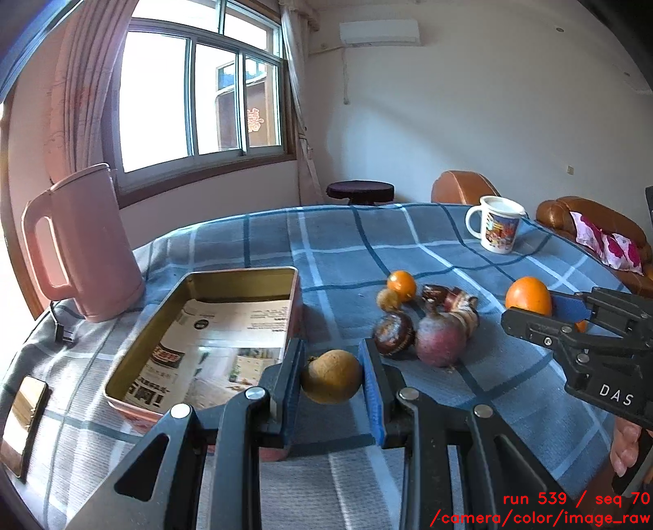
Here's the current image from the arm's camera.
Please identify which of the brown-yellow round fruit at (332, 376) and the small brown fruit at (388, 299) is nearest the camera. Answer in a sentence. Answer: Of the brown-yellow round fruit at (332, 376) and the small brown fruit at (388, 299), the shallower in depth is the brown-yellow round fruit.
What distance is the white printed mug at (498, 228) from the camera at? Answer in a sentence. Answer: The camera sees the white printed mug at (498, 228) at a depth of 15.5 in.
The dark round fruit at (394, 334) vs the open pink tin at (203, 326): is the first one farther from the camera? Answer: No.
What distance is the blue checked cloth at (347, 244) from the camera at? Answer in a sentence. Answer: In camera coordinates, the blue checked cloth at (347, 244) has a depth of 17.0 in.
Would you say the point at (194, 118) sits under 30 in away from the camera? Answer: No.
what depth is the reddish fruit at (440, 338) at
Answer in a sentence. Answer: Looking through the camera, the reddish fruit at (440, 338) is about 7.4 in away.
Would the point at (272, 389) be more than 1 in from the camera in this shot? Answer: Yes.
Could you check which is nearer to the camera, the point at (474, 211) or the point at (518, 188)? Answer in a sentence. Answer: From the camera's viewpoint, the closer of the point at (474, 211) and the point at (518, 188) is the point at (474, 211).
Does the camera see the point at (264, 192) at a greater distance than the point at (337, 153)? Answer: No.
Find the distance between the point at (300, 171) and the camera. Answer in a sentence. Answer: In camera coordinates, the point at (300, 171) has a depth of 92.6 in.
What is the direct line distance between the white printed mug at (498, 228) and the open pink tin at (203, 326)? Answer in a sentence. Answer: Measured in 3D, the distance from the white printed mug at (498, 228) to the open pink tin at (203, 326) is 20.3 in.
